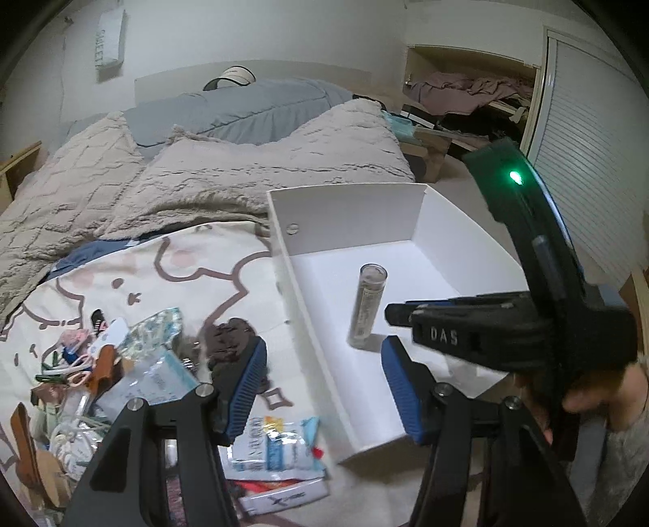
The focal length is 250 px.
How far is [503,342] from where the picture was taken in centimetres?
7.2

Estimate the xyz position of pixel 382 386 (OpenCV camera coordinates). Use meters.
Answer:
(0.065, 0.116, 0.244)

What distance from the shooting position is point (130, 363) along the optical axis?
209 millimetres

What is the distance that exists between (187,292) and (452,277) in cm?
39.7

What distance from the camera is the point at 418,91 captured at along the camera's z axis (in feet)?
3.31

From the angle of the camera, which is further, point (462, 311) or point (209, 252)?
point (209, 252)

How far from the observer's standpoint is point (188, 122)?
57.9 centimetres

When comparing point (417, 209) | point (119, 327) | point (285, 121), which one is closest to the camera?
point (119, 327)

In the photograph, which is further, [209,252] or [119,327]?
[209,252]

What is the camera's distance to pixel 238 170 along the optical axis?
44.7 cm

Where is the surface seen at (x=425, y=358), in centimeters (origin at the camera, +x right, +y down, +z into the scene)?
(12.3, 9.5, 26.8)

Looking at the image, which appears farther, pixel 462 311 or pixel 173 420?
pixel 462 311

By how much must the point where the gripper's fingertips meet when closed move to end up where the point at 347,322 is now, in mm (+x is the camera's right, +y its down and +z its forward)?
(32, 19, 175)

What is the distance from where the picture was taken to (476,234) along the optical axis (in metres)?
0.29

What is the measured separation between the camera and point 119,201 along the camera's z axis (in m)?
0.43

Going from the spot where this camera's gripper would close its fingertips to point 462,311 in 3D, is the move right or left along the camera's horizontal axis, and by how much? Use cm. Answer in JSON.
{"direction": "right", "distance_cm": 6.5}

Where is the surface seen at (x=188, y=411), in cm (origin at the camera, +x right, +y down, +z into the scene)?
(-4.3, 4.3, 6.4)

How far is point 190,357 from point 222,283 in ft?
0.43

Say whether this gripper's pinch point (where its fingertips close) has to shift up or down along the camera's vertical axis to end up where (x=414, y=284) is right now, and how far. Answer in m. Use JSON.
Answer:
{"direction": "up", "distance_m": 0.026}

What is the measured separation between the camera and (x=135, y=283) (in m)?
0.31

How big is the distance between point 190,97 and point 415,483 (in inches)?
40.74

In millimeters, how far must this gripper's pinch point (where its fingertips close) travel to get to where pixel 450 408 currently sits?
78

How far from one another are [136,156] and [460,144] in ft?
4.39

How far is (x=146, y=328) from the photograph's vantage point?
0.23 meters

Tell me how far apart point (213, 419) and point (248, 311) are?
24.6 cm

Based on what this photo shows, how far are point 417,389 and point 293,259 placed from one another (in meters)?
0.33

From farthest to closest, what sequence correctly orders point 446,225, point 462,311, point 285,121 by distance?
point 285,121, point 446,225, point 462,311
